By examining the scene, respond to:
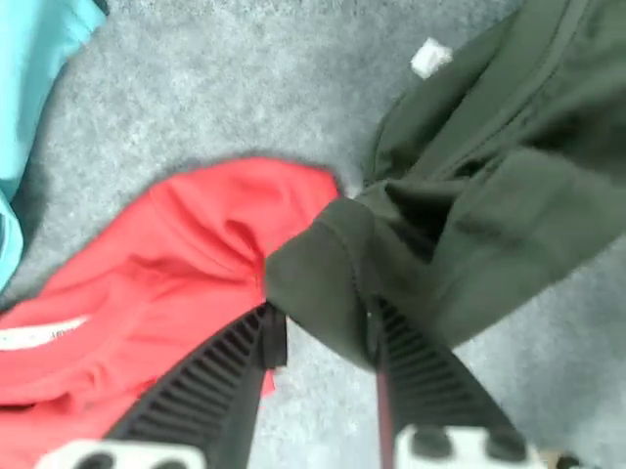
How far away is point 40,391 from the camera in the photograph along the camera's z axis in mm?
204

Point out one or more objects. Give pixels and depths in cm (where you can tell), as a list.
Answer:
- red shirt (187, 264): 20.6 cm
- olive shirt (469, 196)

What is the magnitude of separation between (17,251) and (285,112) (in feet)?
0.505

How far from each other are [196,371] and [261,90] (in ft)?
0.502

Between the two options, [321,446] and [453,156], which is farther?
[321,446]

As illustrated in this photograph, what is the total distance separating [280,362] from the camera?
4.74 inches

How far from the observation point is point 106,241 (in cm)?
21.1

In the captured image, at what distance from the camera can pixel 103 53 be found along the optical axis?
8.51 inches

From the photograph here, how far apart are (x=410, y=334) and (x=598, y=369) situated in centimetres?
18.1

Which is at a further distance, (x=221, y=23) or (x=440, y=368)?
(x=221, y=23)

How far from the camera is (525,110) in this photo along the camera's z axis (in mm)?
186

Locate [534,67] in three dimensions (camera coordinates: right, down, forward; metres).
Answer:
(0.093, -0.070, 0.184)

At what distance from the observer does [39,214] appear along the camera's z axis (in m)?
0.238

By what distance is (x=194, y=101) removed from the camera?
8.50 inches

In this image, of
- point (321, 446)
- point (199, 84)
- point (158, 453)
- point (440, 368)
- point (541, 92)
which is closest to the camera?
point (158, 453)

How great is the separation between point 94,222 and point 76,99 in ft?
0.206

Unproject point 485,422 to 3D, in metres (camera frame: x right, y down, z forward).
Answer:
(0.032, 0.034, 0.081)

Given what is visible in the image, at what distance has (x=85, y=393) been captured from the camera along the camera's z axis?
8.12 inches
